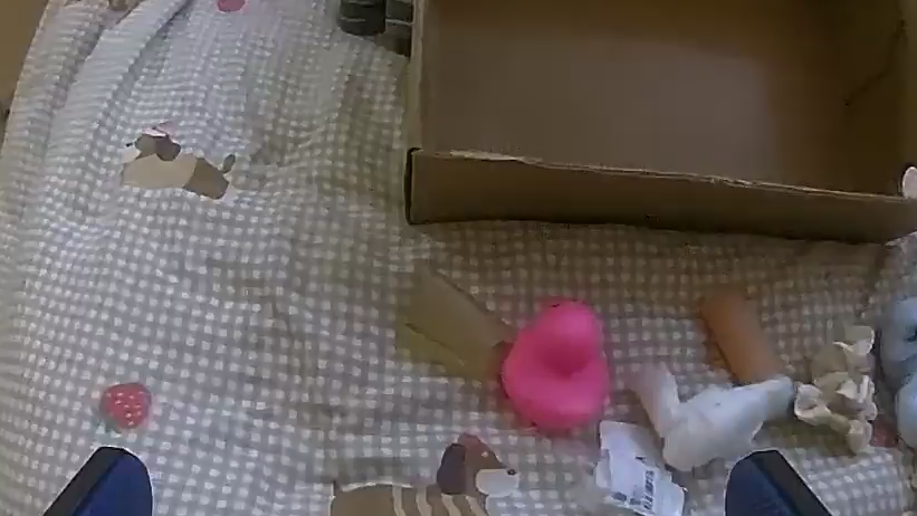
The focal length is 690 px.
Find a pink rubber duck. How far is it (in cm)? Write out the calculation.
Position in the image: (554, 370)
Opposite edges: (544, 309), (564, 431)
Span in the image = √((564 − 544)² + (431 − 309)²) = 124 px
True span ≈ 5.0 cm
Distance = focal length × true span / span in the image = 690 × 5.0 / 124 = 27.8 cm
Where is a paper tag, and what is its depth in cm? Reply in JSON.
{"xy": [634, 480], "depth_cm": 24.9}
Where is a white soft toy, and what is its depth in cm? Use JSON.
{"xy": [722, 420], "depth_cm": 25.1}
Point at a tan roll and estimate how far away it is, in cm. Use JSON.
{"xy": [727, 309], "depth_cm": 30.5}
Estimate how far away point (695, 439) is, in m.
0.25
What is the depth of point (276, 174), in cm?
35.4
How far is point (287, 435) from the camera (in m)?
0.27
